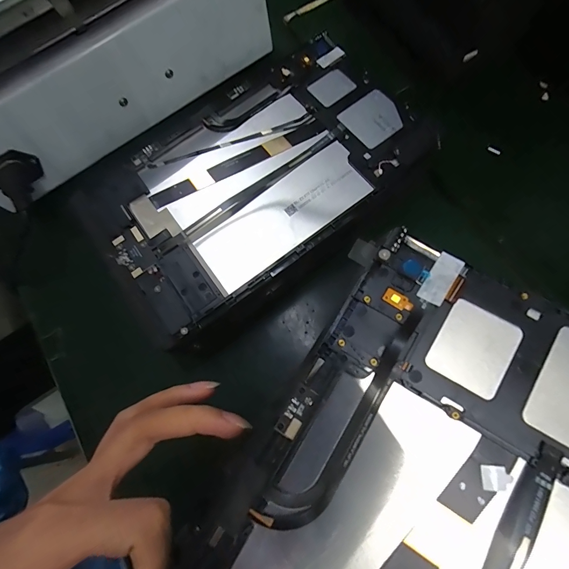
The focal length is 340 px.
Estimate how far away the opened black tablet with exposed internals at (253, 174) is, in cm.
26.0
